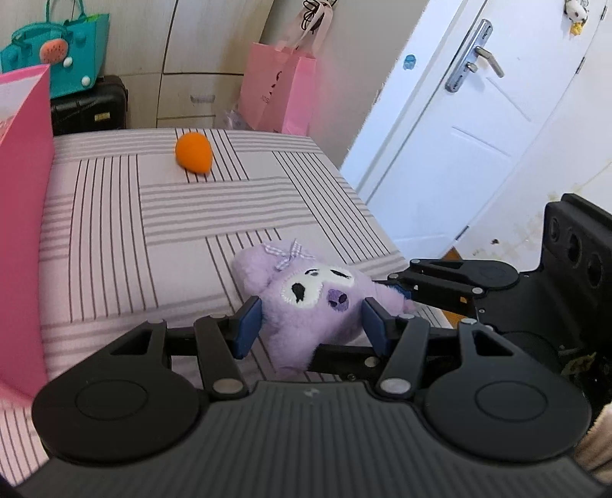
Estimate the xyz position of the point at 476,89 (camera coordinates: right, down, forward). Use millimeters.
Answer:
(447, -393, 595)

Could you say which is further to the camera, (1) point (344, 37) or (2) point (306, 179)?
(1) point (344, 37)

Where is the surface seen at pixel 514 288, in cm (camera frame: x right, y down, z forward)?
(13.3, 3.3, 14.8)

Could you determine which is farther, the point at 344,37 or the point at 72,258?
the point at 344,37

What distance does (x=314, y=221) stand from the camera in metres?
0.316

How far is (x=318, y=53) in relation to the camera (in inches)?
25.84

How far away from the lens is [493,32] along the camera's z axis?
1.475 feet

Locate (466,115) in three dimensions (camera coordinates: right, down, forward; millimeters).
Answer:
(441, -341, 664)

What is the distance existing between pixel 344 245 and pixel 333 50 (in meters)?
0.569

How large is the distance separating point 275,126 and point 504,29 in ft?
2.255

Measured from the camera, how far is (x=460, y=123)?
681 mm

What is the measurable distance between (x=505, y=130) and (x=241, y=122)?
953 millimetres

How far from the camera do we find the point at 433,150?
2.406ft

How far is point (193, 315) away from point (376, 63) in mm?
583

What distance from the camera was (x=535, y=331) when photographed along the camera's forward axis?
11.0cm

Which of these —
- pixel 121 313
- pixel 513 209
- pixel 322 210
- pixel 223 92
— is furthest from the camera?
pixel 513 209

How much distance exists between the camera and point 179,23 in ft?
2.186

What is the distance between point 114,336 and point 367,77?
62.7 centimetres

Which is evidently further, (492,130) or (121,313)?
(492,130)

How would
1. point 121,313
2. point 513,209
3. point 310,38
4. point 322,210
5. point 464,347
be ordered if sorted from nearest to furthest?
point 464,347 < point 121,313 < point 322,210 < point 310,38 < point 513,209

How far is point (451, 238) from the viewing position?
1.333 m

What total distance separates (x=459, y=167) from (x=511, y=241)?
0.637m

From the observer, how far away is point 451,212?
1.101 metres
